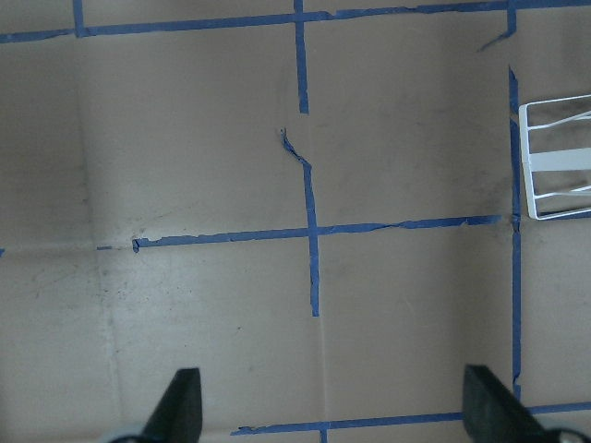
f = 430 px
real distance the spot at (394, 122) to the spot at (222, 380) - 36.5 centimetres
depth to the spot at (394, 122) - 48.2 centimetres
distance camera to the spot at (530, 235) - 49.8 centimetres
the spot at (20, 226) depth - 48.8 centimetres
the spot at (90, 42) z-depth - 46.8 centimetres
direct distance the spot at (530, 235)–the spot at (20, 226) - 59.0 centimetres
depth of the spot at (87, 331) - 50.2 centimetres
